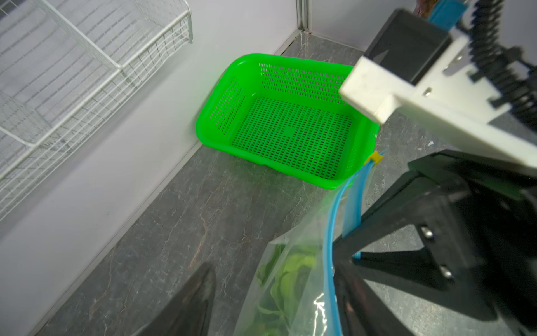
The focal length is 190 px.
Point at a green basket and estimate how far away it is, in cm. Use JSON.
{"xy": [277, 117], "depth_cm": 51.0}
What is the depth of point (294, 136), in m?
0.477
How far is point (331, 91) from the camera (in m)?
0.464
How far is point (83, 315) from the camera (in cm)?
41.5
